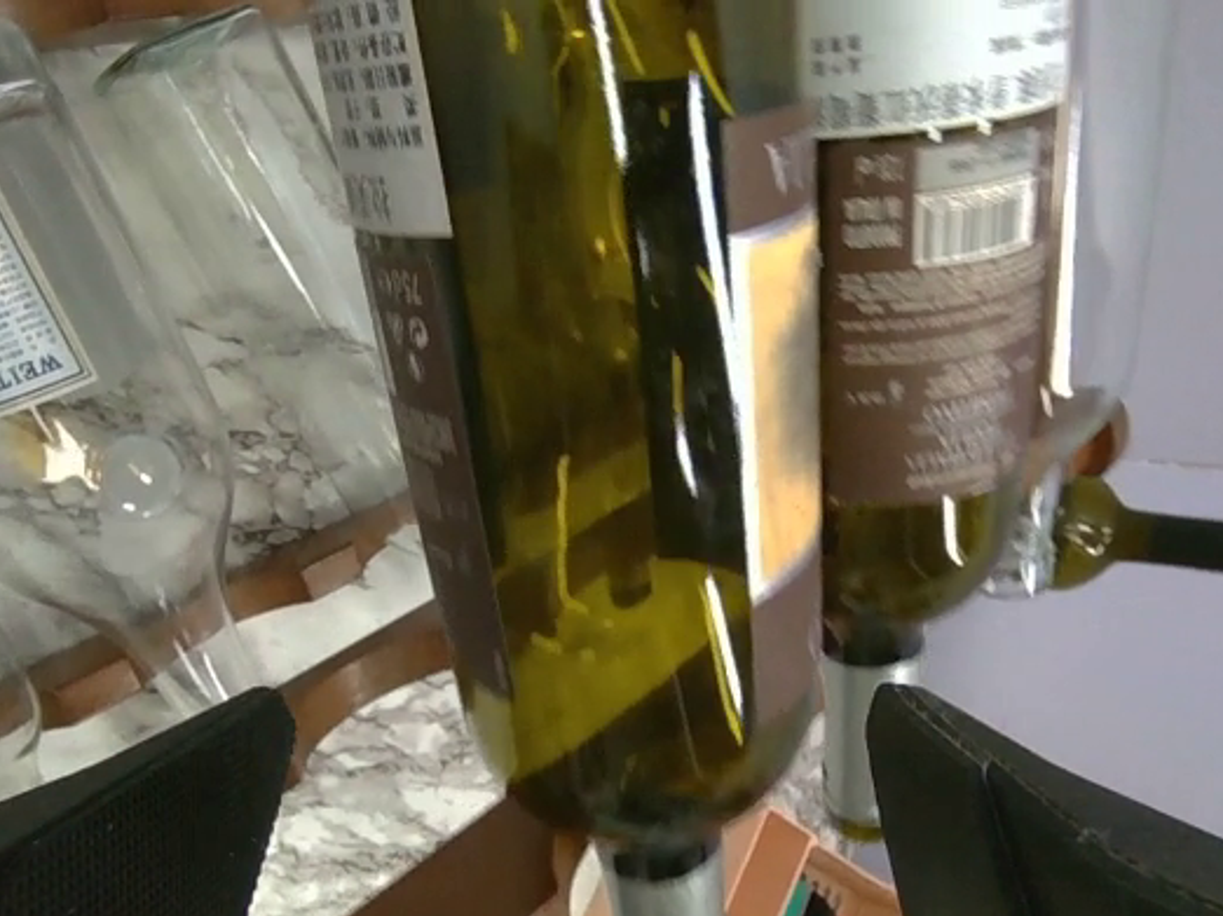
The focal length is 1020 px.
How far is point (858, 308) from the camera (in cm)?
21.0
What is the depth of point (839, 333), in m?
0.21
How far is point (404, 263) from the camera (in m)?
0.14
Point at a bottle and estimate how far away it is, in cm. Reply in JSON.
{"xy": [575, 139], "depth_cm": 13.0}
